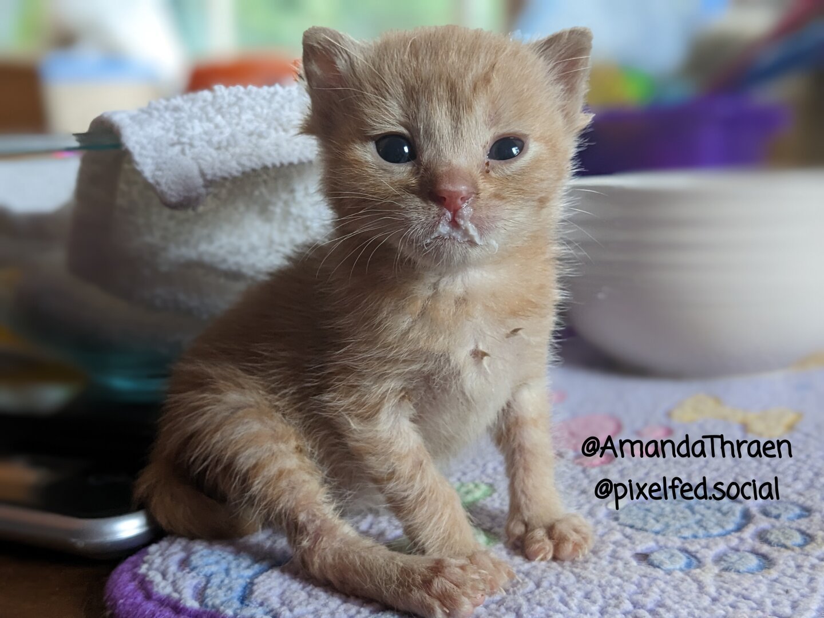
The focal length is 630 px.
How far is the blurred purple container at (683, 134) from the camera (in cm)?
35.3
